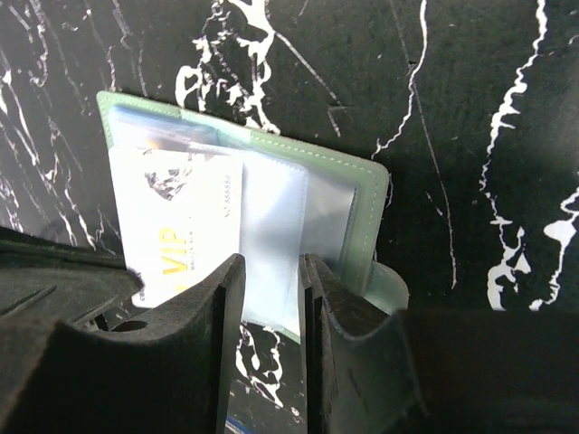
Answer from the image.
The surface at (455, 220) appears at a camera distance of 12 centimetres.
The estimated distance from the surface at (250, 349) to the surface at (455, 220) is 16 centimetres.
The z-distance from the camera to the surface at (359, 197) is 13 centimetres.
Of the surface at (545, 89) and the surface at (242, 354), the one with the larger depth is the surface at (242, 354).
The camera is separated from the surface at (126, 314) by 33 centimetres.
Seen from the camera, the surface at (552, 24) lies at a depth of 8 centimetres.
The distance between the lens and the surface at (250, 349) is 23 centimetres.
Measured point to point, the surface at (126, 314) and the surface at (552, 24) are 35 centimetres apart.
